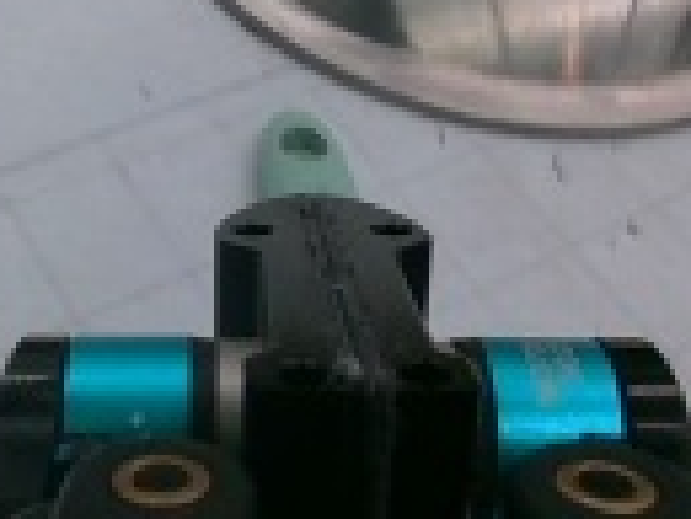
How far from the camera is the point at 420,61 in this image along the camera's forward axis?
0.215m

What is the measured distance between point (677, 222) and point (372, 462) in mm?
146

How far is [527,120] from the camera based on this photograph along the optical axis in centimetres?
21.3

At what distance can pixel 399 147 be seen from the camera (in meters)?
0.205

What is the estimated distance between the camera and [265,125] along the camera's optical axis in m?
0.202

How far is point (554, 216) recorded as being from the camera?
20.3cm

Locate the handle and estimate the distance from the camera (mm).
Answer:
[297,157], 198 mm

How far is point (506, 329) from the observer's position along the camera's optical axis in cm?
18.7

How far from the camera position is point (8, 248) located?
0.573ft

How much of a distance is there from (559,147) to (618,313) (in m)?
0.035

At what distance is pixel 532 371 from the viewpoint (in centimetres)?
7.8

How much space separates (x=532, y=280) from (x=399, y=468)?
0.123 meters

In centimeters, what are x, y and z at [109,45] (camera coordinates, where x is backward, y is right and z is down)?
(-20.5, -4.3, -3.9)

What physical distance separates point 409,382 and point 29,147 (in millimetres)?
131

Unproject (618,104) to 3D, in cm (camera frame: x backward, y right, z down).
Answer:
(-21.9, 4.9, -2.8)
